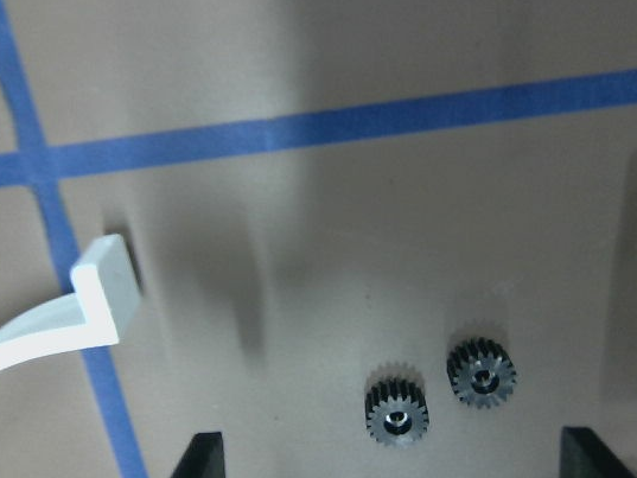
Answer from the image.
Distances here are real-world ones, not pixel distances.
Point (x=50, y=142) and point (x=352, y=421) sit about 135 mm from each other.
Point (x=171, y=218) and point (x=485, y=209) sit about 99 mm from each other.
Point (x=547, y=374) and point (x=301, y=31) sit about 139 mm from each other.
From the viewpoint of this photo, point (x=547, y=374) is 188 mm away.
Along the camera's viewing axis, point (x=485, y=209) is 171 mm out.
Measured from the camera, point (x=352, y=421) is 197 mm away.
The z-distance from the camera to point (x=577, y=318) is 181 mm.
Measured from the camera, point (x=171, y=218) is 176 mm away.
